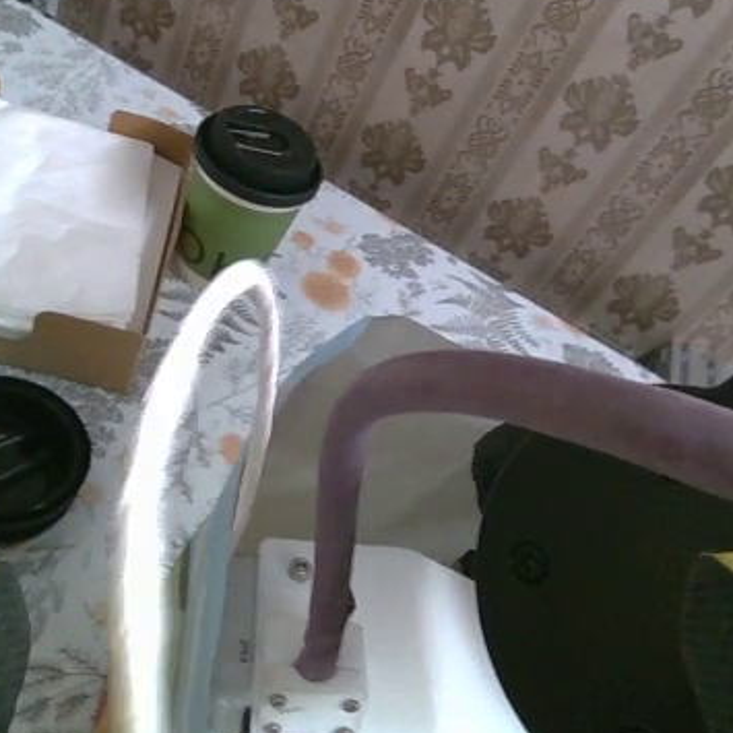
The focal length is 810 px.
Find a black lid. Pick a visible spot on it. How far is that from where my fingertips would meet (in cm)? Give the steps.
Where the fingertips would meet: pixel (361, 595), depth ≈ 9.4 cm
Black lid: pixel (259, 153), depth ≈ 51.6 cm
Ahead = object depth - fingertip depth = 51.6 - 9.4 = 42.2 cm
Right of the fingertips ≈ -5.7 cm
Down from the fingertips ≈ -12.8 cm
Total distance = √(ahead² + right² + down²) = √(42.2² + (-5.7)² + (-12.8)²) = 44.5 cm
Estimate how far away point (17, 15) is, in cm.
73.2
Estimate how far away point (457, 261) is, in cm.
73.6
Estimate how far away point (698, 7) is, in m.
0.618
